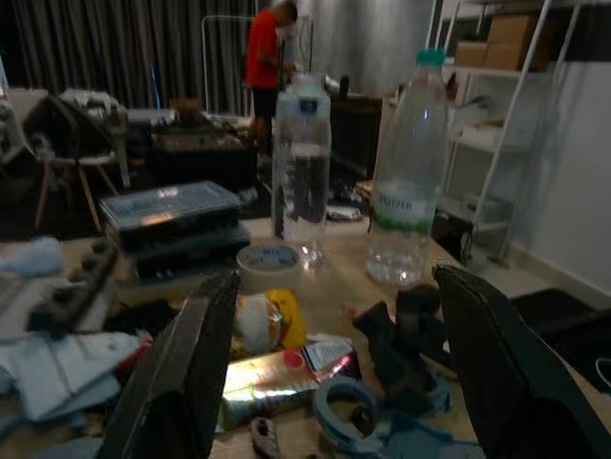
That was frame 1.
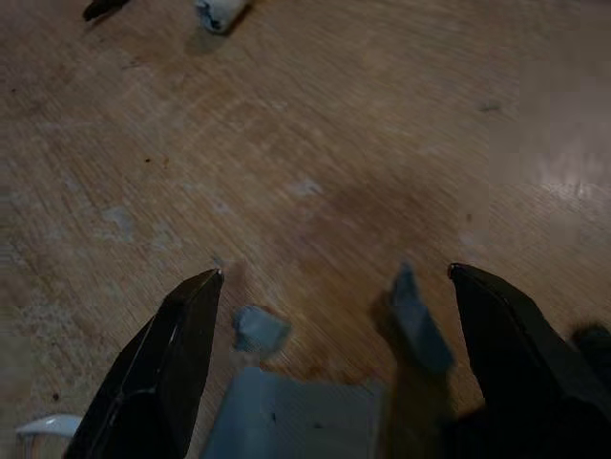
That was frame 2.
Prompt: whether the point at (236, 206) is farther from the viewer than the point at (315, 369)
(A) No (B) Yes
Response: B

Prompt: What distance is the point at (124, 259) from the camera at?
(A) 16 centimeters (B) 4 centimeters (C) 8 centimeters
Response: A

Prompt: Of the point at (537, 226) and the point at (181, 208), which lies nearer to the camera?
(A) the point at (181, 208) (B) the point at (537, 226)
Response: B

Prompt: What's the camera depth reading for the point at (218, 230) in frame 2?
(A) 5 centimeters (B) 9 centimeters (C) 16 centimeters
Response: C

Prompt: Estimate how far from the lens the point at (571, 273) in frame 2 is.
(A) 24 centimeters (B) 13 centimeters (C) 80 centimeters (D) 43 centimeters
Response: B

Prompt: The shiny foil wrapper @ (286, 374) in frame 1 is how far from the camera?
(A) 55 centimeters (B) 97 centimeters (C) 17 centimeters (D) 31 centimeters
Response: D

